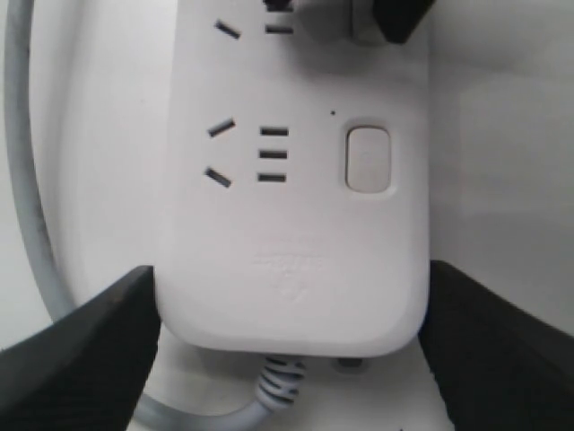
Suppose the image is a map with north at the top. Is the power strip north of the switch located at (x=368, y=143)?
no
Treated as a south-up map, would the switch lie to the north of the power strip?
no
